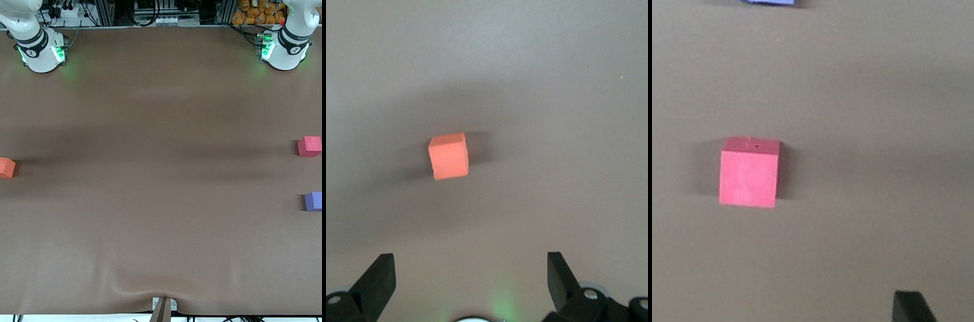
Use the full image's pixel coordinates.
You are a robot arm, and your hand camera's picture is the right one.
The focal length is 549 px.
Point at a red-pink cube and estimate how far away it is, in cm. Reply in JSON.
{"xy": [751, 174], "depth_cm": 57.7}
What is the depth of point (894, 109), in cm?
61.4
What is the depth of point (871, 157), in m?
0.626
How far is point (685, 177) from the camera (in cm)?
64.1
